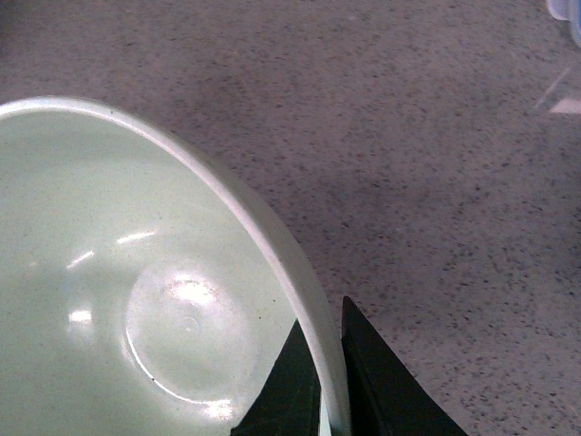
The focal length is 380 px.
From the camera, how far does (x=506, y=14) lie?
242 millimetres

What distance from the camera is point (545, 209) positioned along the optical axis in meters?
0.214

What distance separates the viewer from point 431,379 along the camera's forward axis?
20.7cm

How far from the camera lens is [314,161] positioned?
24.7cm

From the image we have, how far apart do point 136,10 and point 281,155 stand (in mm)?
180

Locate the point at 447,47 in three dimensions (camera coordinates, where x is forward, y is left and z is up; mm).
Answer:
(246, -102, 111)

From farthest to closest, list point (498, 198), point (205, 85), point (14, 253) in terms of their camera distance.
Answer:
point (205, 85), point (498, 198), point (14, 253)

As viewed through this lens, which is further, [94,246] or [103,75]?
[103,75]

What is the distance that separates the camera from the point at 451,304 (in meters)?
0.213

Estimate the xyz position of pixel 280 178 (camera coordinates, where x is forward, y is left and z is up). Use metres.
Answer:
(0.249, 0.007, 0.026)

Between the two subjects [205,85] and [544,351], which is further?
[205,85]

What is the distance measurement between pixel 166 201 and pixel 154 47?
219mm

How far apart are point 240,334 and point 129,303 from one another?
4.8 cm

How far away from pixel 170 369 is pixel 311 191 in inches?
5.44

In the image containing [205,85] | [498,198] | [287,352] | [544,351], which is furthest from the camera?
[205,85]

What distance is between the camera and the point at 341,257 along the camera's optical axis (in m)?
0.230

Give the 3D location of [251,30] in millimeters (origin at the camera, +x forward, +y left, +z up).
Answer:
(278, 29, 138)

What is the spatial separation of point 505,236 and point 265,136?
160mm

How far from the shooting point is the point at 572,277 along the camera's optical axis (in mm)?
204

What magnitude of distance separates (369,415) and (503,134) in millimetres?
215

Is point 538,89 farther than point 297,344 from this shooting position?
Yes

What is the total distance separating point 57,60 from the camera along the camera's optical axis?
0.308m

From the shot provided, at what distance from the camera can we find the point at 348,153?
0.798 feet
